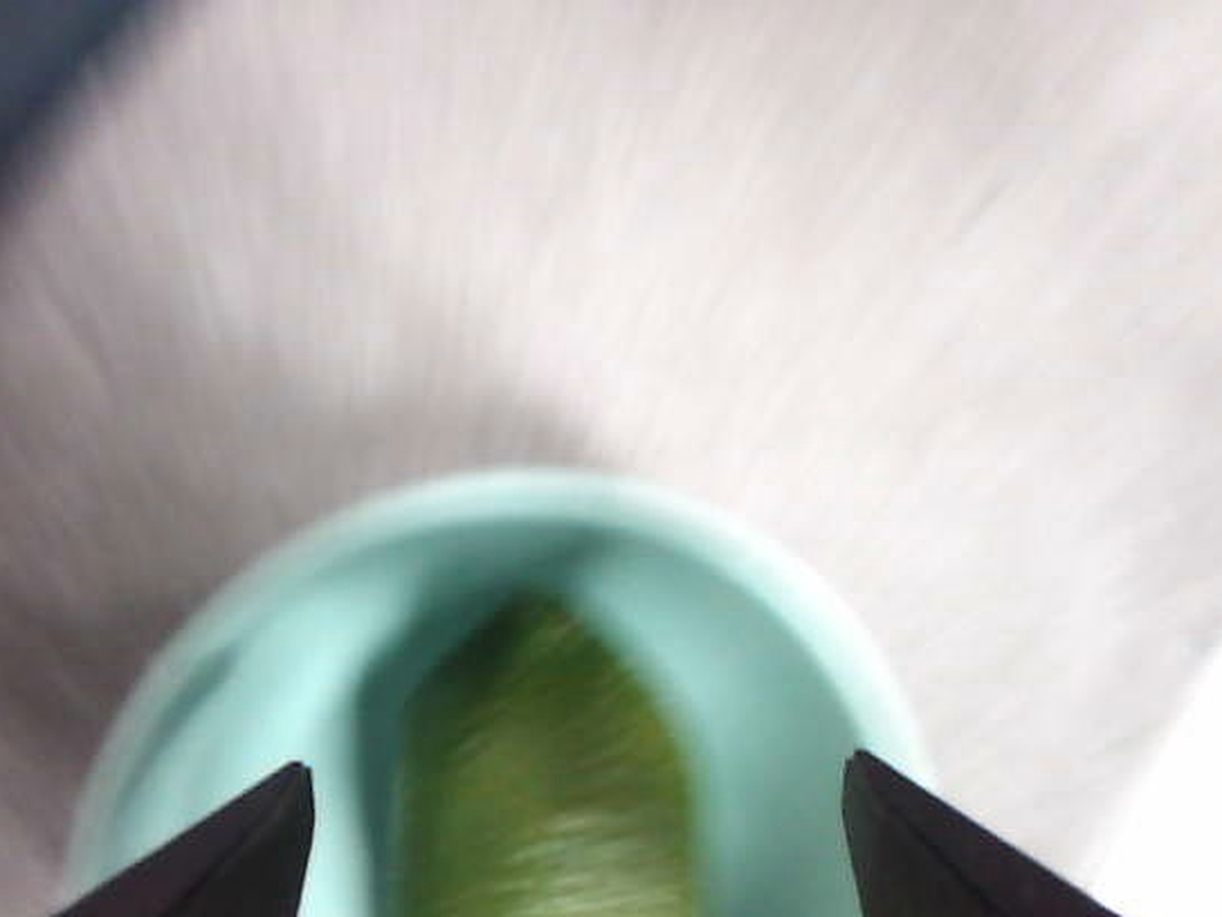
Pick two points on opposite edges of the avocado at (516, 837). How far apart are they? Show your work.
Physical size ≈ 4.6 cm
Opposite edges: (398, 837), (692, 837)
Size in the image = 692 - 398 = 294 px
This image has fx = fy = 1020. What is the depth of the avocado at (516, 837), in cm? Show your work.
Depth = focal length · physical size / size in the image = 1020 · 4.6 / 294 = 16.0 cm
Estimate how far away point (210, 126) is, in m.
0.191
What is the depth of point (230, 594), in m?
0.189
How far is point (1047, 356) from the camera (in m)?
0.229
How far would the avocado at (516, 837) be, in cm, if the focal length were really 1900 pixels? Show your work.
Depth = focal length · physical size / size in the image = 1900 · 4.6 / 294 = 29.7 cm
